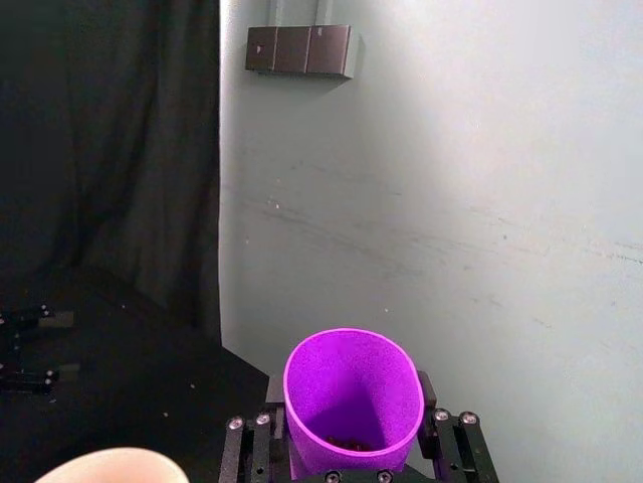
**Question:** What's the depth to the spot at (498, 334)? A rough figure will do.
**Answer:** ~68 centimeters

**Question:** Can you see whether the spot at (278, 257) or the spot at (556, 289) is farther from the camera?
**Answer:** the spot at (278, 257)

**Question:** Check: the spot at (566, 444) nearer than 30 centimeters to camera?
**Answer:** no

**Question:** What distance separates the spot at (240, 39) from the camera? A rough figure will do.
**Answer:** ~89 centimeters

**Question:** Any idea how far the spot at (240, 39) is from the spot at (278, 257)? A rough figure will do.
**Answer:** ~51 centimeters

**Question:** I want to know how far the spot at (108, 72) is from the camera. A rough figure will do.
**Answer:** ~80 centimeters

